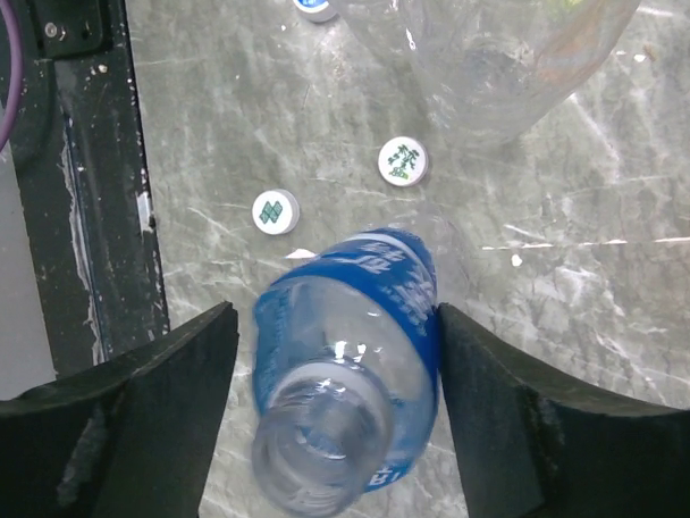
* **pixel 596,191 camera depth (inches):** 10.0
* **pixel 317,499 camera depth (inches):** 3.8
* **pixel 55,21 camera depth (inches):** 12.6
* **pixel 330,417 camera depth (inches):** 3.9
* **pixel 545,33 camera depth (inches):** 9.8
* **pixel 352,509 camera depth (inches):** 13.1
